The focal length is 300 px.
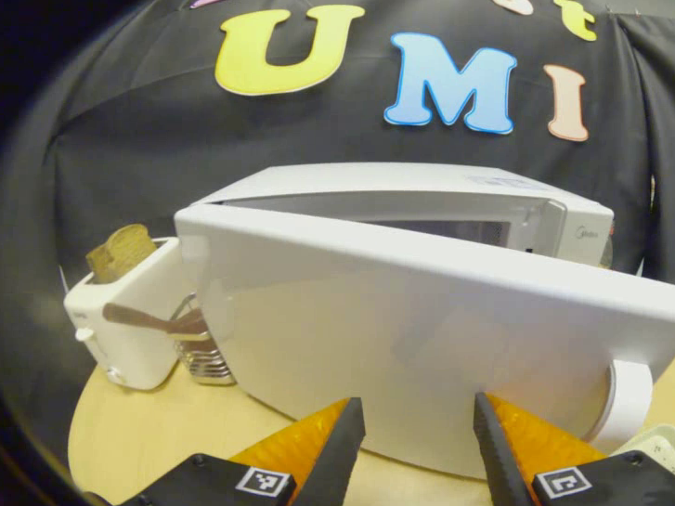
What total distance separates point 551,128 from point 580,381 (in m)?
0.912

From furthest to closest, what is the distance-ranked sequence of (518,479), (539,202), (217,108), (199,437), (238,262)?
(217,108) > (199,437) > (539,202) > (238,262) > (518,479)

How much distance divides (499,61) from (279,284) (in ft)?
2.876

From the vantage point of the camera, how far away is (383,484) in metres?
0.207

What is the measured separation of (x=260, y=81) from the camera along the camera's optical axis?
556 mm

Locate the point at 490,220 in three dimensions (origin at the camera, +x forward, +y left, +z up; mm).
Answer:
(242, -137, 36)

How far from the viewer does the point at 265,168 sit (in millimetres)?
650

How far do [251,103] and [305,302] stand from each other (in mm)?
619

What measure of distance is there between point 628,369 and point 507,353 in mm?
62

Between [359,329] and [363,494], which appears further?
[363,494]

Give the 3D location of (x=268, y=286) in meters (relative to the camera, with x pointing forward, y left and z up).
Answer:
(0.177, 0.043, -0.022)

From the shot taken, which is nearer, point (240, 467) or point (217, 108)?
point (240, 467)

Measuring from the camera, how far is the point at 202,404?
32.7 cm

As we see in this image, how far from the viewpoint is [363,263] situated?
0.428 feet

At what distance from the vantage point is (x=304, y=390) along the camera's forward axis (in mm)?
225

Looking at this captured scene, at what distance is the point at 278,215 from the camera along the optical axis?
172mm

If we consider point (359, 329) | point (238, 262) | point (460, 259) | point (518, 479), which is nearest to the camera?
point (518, 479)

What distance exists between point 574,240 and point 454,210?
0.139 metres

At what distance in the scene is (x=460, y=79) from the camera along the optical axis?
0.603 meters

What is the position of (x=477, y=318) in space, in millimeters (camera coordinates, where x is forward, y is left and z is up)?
(111, -58, -31)

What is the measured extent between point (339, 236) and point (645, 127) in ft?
4.043

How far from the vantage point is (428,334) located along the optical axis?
0.128 meters

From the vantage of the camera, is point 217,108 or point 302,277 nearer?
point 302,277
